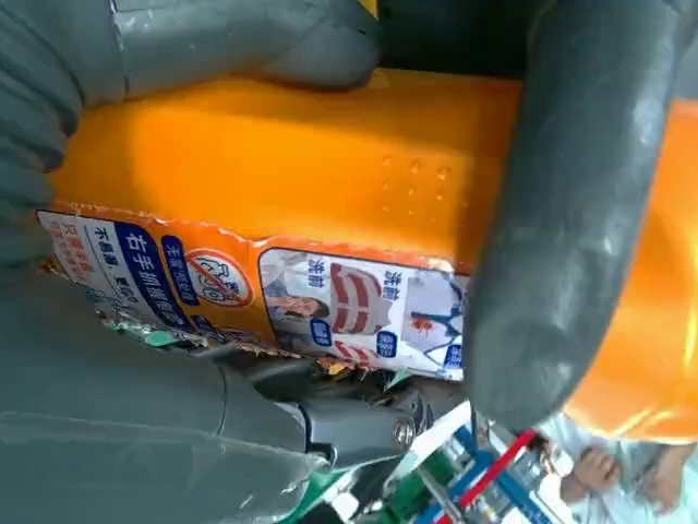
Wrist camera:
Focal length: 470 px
- I want to know how far the spot at pixel (247, 204) is from the spot at pixel (274, 182). I need it in millimetres. Return JSON.
- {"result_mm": 8}
- what depth is the spot at pixel (247, 204) at
I need it in millimetres. Return JSON.
- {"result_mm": 100}
- From where this photo was taken, how far away is the spot at pixel (232, 192) (millimetres)? Return JSON.
- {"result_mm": 101}
- Let me know the depth of the spot at pixel (297, 229). I need it in millimetres. Return JSON.
- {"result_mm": 98}
- What's the depth to the spot at pixel (326, 218) (millimetres)? Return JSON.
- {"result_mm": 97}
- Taking depth into account, what's the distance between the spot at pixel (326, 218) and the spot at pixel (232, 192) (millimetres)? Return JSON.
- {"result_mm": 21}
- distance from camera to the spot at pixel (274, 182) (millimetres)? Return JSON.
- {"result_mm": 98}
